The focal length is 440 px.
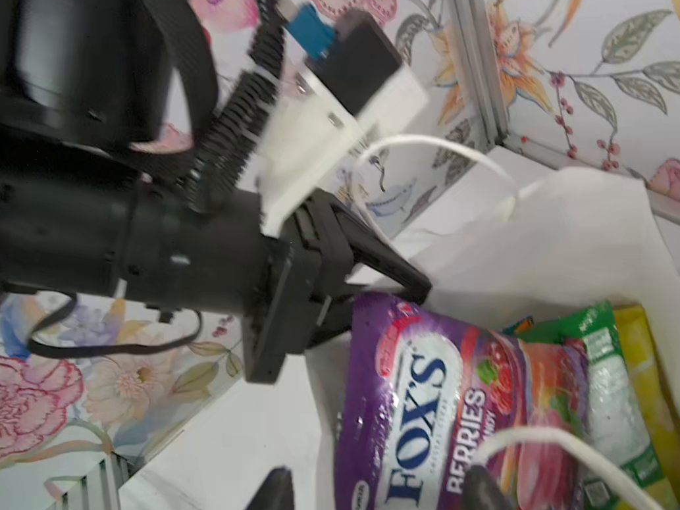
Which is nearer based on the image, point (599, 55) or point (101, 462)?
point (599, 55)

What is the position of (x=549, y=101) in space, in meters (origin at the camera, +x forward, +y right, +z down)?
(0.589, 0.295, -0.202)

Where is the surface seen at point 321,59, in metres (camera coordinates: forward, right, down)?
(0.178, -0.007, -0.075)

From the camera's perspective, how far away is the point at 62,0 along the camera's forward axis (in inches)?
5.64

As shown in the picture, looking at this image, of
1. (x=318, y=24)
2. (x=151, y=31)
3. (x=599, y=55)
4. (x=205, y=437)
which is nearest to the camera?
(x=151, y=31)

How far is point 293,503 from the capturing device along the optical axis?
94mm

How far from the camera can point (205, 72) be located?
0.154 metres

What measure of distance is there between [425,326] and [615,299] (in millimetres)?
167

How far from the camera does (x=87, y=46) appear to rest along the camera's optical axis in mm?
149

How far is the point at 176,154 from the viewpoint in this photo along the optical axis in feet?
0.604

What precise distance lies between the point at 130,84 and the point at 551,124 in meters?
0.605

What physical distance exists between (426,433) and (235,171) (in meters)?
0.170

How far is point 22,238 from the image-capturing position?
173 millimetres

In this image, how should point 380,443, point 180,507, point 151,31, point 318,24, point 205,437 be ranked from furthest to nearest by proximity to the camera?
point 205,437, point 180,507, point 380,443, point 318,24, point 151,31

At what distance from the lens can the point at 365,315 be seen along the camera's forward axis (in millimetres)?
251

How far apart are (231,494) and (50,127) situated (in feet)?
1.567

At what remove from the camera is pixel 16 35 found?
5.72 inches

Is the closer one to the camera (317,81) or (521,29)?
(317,81)

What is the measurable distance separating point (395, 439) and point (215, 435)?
1.341 ft

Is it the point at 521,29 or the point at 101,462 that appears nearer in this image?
the point at 521,29

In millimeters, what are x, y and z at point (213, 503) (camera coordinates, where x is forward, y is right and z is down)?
(534, -143, 267)

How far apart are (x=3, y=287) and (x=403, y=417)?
193mm

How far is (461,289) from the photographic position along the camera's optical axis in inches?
11.19
